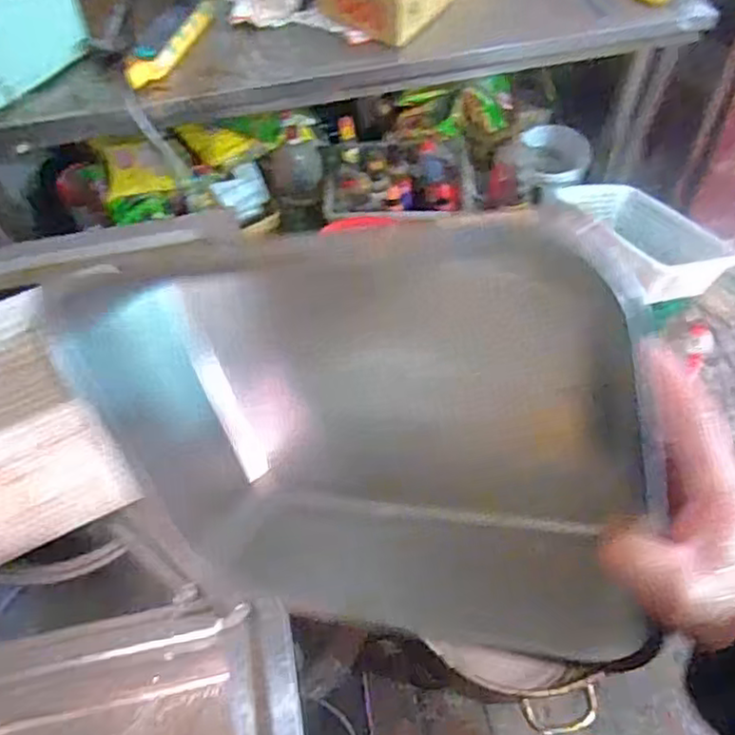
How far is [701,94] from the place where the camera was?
5.167 feet

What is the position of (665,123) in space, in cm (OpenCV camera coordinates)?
(75.1, -61.2, 165.0)

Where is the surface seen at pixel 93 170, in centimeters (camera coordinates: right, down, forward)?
(-63.8, -46.0, 162.2)

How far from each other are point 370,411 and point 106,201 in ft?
3.57

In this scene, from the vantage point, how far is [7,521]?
2.580 ft

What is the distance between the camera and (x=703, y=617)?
309 millimetres

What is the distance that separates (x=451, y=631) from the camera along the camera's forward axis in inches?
26.67

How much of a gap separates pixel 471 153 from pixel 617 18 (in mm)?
470

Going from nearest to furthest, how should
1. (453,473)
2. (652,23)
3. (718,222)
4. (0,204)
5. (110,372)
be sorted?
(110,372)
(453,473)
(652,23)
(0,204)
(718,222)

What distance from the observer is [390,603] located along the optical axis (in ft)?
2.26

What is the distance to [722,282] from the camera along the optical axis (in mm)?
1880

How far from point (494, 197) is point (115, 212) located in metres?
0.94

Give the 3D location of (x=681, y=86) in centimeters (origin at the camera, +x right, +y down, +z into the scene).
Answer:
(75.6, -67.3, 157.6)

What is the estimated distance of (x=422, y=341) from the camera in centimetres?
85.8

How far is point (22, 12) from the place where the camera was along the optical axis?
3.625ft

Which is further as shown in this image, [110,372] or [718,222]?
[718,222]

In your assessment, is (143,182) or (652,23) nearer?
(652,23)

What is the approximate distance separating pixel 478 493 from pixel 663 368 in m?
0.53

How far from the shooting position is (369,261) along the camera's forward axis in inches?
34.50

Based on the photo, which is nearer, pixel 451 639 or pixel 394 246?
pixel 451 639

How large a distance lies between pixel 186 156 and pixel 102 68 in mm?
395

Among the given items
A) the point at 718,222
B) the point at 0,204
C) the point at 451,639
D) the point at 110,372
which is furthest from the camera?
the point at 718,222

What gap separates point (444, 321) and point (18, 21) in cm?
85.0
